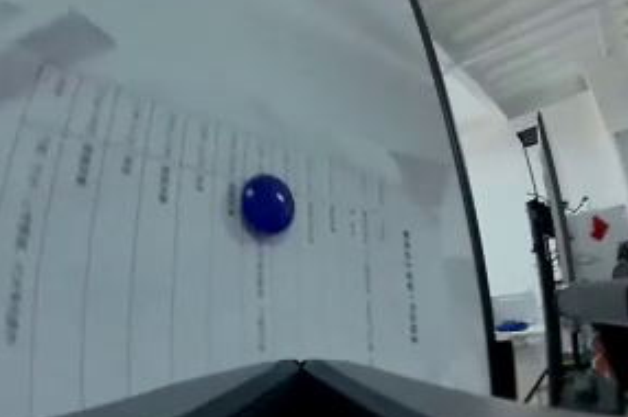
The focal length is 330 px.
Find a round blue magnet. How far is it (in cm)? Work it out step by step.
Pixel: (266, 205)
Edge pixels: (266, 174), (266, 238)
Size in the image = 238 - 174 = 64 px
Actual size ≈ 2.9 cm
Distance = focal length · actual size / size in the image = 330 · 2.9 / 64 = 15.0 cm
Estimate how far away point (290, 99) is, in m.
0.187
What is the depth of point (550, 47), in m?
2.094
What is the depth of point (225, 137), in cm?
15.2
